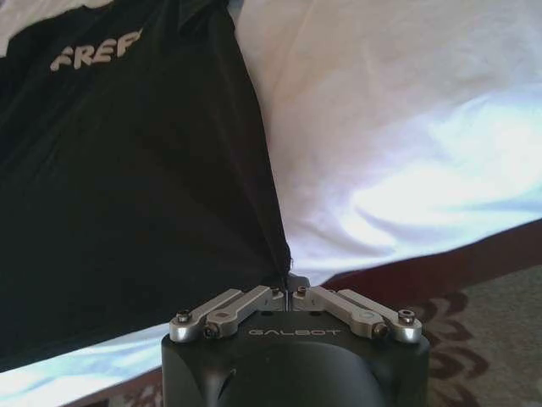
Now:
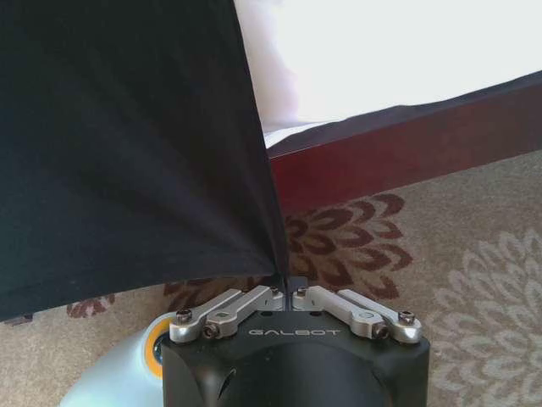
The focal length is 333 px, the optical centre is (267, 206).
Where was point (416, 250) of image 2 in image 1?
[491, 354]
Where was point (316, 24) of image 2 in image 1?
[345, 200]
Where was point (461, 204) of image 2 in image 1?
[535, 299]
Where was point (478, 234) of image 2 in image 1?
out of view
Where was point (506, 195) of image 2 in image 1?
out of view
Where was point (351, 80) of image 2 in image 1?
[381, 239]
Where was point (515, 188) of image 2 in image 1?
out of view
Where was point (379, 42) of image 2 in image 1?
[401, 210]
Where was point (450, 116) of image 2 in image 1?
hidden
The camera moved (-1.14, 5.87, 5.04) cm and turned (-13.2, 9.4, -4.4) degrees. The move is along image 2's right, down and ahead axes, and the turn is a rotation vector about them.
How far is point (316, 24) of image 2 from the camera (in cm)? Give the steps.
In image 1: (345, 200)
Lens distortion: small
Corrected for the turn = (345, 200) rotated by (13.2, -9.4, 4.4) degrees = (293, 127)
Disparity in y = 127 - 24 = 103 px
Pixels from centre = 127 - 206 = -79 px
Depth = (focal length * move down - pixels from centre * move ahead) / disparity = (333 * 5.87 - (-79) * 5.04) / 103 = (1954.71 - (-398.16)) / 103 = 2352.87 / 103 = 22.8 cm
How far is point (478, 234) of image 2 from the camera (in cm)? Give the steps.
In image 1: out of view, so can't triangulate
Estimated depth ≈ 65.8 cm
